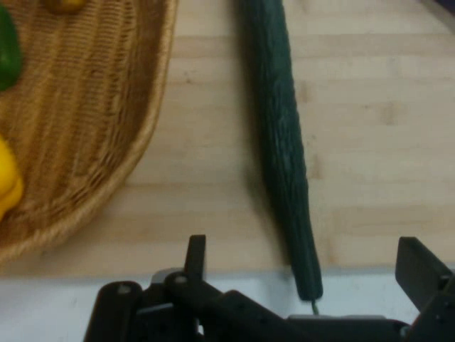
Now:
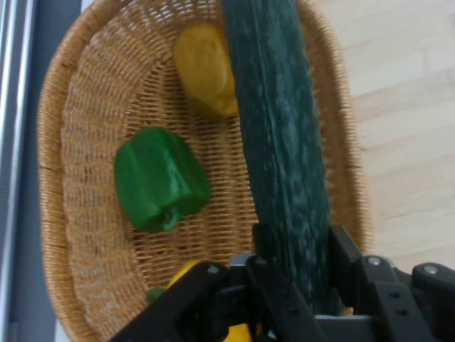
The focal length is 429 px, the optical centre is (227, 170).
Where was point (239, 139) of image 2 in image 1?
[72, 39]
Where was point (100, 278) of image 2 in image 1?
out of view
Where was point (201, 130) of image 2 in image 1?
[37, 22]
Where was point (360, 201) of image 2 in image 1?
[154, 83]
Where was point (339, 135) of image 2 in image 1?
[157, 29]
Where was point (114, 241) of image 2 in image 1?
out of view
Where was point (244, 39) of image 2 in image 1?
out of view
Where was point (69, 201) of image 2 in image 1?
out of view
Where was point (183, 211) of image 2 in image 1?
out of view
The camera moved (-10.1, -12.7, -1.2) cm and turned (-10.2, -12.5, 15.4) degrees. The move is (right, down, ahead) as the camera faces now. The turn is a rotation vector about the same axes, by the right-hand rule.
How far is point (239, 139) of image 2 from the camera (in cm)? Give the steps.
Same point in image 1: (72, 39)
Lens distortion: small
Corrected for the turn = (72, 39) rotated by (10.2, 12.5, -15.4) degrees = (126, -3)
Parallax in y = -3 - 139 = -142 px
Pixels from centre = -3 - 170 = -173 px
Depth = (focal length * move down - pixels from centre * move ahead) / parallax = (429 * (-12.7) - (-173) * (-1.2)) / (-142) = (-5448.3 - 207.6) / (-142) = -5655.9 / (-142) = 39.8 cm
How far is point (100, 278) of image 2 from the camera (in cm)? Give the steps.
Same point in image 1: out of view, so can't triangulate
Estimated depth ~ 38.9 cm
